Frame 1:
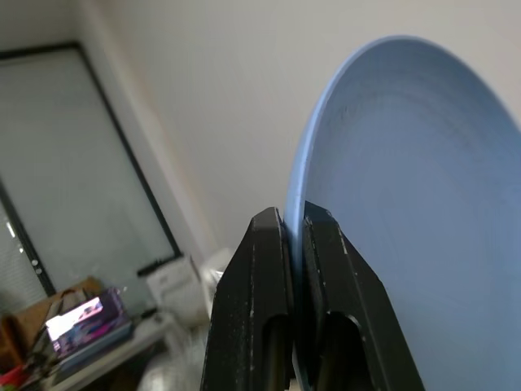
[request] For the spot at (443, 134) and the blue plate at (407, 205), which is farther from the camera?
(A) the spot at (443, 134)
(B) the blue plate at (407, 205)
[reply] A
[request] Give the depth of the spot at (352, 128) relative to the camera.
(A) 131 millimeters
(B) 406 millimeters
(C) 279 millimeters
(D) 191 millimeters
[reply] A
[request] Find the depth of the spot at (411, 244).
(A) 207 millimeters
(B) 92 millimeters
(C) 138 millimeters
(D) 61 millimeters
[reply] C
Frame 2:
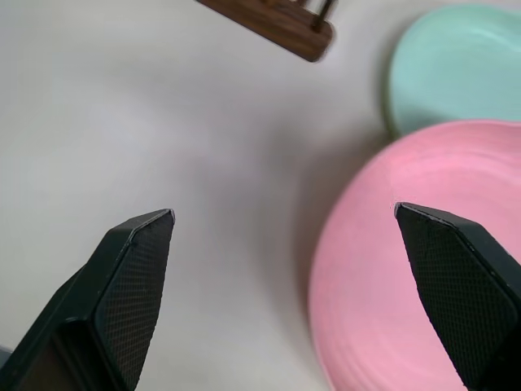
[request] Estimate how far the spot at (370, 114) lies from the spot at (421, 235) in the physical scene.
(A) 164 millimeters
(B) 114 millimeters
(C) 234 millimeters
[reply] A
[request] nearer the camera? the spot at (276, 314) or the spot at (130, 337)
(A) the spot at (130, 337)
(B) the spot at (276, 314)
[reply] A
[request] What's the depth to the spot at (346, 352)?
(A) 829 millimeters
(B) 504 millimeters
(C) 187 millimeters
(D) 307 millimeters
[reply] C
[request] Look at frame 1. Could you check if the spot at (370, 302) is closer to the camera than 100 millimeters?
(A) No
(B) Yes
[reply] B
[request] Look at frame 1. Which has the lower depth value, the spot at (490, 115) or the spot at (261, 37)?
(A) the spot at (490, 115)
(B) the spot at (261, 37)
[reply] A
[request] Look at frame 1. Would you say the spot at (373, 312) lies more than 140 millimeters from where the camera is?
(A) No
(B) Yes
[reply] A
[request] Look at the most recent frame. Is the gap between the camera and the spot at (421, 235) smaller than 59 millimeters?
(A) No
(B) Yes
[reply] A
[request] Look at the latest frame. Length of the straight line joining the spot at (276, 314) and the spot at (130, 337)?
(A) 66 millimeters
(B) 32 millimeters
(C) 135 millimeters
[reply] C
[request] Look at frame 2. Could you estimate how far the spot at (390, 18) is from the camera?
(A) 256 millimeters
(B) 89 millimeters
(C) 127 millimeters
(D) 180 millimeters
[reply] A
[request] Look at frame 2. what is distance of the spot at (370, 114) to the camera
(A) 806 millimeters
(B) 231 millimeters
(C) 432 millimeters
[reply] B
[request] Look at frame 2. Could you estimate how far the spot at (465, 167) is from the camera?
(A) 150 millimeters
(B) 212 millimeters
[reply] B
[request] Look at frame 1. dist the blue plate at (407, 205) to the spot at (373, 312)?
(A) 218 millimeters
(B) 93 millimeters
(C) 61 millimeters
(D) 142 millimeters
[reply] B
